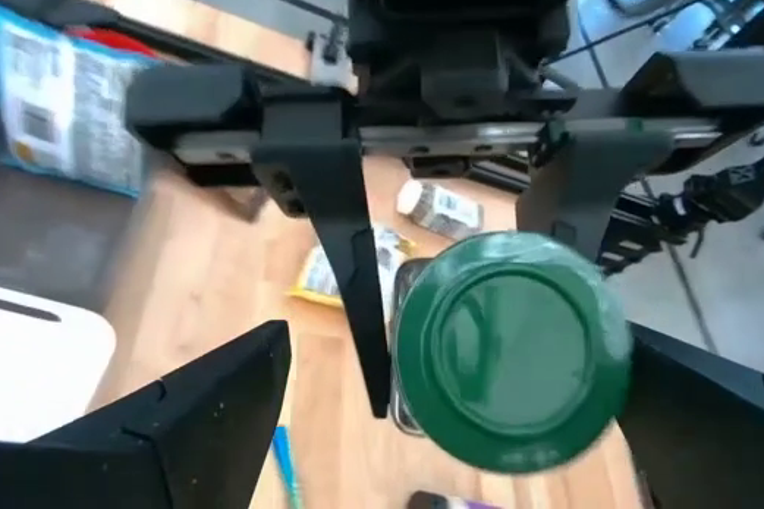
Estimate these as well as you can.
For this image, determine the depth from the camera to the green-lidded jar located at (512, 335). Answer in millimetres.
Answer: 88 millimetres
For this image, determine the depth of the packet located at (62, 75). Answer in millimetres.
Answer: 376 millimetres
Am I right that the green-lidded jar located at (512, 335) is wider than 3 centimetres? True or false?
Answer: true
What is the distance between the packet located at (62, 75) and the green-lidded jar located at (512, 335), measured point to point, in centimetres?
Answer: 43.5 centimetres
